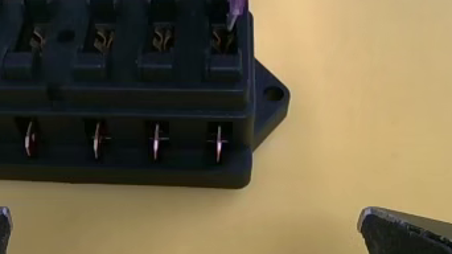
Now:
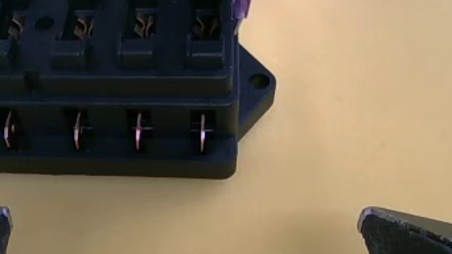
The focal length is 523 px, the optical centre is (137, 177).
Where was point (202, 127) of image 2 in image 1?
[219, 138]
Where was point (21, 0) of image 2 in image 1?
[43, 13]
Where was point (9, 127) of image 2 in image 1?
[30, 136]
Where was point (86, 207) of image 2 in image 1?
[103, 214]
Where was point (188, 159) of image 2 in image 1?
[204, 169]
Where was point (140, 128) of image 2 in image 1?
[158, 139]
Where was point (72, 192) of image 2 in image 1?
[89, 200]
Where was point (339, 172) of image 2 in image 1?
[351, 183]
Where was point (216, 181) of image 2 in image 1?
[230, 191]
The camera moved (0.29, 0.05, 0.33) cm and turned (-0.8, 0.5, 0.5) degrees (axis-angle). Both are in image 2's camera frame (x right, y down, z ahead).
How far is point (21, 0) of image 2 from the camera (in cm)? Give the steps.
Match in image 1: (43, 13)
Lens distortion: small
With the camera's turn undone = (43, 13) rotated by (0.8, -0.5, -0.5) degrees = (36, 6)
Disparity in x = 36 - 21 = 15 px
Pixels from centre = 36 - 137 = -101 px
Depth = (focal length * move right - pixels from centre * move ahead) / disparity = (523 * 0.29 - (-101) * 0.33) / 15 = (151.67 - (-33.33)) / 15 = 185 / 15 = 12.3 cm
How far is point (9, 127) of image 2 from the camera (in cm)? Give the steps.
Match in image 1: (30, 136)
Lens distortion: small
With the camera's turn undone = (30, 136) rotated by (0.8, -0.5, -0.5) degrees = (25, 130)
Disparity in x = 25 - 9 = 16 px
Pixels from centre = 25 - 137 = -112 px
Depth = (focal length * move right - pixels from centre * move ahead) / disparity = (523 * 0.29 - (-112) * 0.33) / 16 = (151.67 - (-36.96)) / 16 = 188.63 / 16 = 11.8 cm
